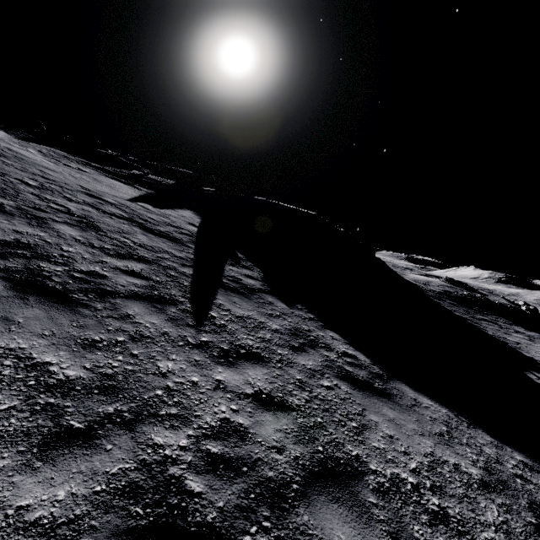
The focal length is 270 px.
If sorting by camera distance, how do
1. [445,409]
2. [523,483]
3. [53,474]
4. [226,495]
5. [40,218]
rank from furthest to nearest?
[40,218] > [445,409] > [523,483] > [226,495] > [53,474]

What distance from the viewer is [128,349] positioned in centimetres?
375

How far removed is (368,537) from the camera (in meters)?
2.62

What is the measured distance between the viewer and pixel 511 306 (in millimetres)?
35938

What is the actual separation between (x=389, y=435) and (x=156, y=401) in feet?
11.5

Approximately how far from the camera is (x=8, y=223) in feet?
19.7

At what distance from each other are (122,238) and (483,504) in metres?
9.40

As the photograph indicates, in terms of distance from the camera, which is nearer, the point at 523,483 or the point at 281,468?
the point at 281,468

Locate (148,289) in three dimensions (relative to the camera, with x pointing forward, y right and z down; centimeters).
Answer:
(565, -253, 41)

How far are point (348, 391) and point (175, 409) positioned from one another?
318cm

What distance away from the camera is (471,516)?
11.0 feet

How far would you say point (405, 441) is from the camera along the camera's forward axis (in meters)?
4.23

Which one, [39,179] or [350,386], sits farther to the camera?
[39,179]

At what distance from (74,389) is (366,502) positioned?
3395mm

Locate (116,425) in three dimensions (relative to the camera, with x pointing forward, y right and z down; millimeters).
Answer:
(2688, -1524, 1550)

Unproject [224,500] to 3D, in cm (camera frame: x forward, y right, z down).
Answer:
(243, -41, 207)

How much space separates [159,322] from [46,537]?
3.03 metres

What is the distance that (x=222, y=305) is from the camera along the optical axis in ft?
20.9

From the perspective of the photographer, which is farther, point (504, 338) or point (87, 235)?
point (504, 338)

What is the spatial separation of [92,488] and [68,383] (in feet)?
3.93

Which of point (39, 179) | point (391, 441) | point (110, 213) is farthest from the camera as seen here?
point (39, 179)

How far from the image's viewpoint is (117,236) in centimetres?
800

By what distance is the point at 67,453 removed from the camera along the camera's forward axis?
2299mm
